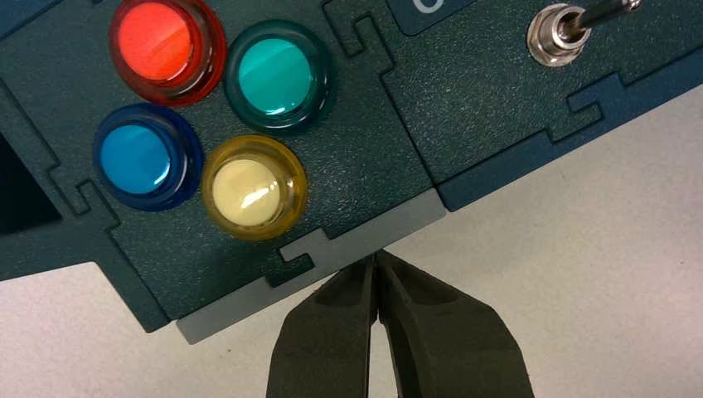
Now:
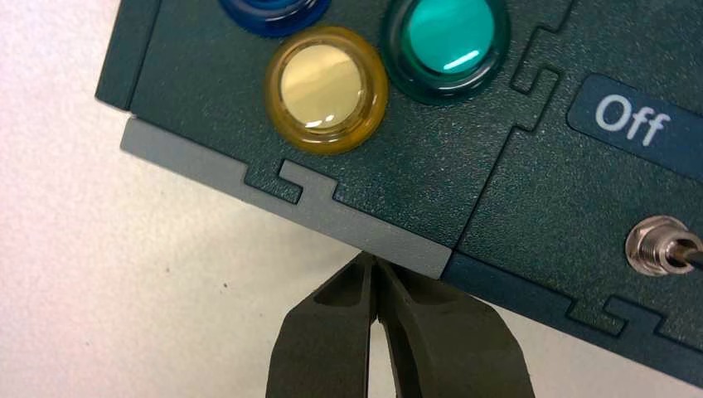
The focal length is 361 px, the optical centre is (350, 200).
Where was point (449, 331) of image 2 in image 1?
on the gripper
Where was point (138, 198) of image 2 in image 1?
out of view
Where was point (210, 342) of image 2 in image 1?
hidden
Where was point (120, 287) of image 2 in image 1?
out of view
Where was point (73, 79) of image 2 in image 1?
out of view
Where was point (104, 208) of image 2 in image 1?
out of view
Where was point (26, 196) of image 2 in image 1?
out of view
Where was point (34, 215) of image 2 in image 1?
out of view
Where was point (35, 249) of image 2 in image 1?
out of view
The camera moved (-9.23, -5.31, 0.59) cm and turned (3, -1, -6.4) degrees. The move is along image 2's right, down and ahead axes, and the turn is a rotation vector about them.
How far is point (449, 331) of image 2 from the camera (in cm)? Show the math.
In image 1: it moves with the camera, so can't triangulate
Depth ≈ 7.7 cm
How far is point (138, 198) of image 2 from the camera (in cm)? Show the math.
In image 1: out of view, so can't triangulate
Depth ≈ 19.5 cm
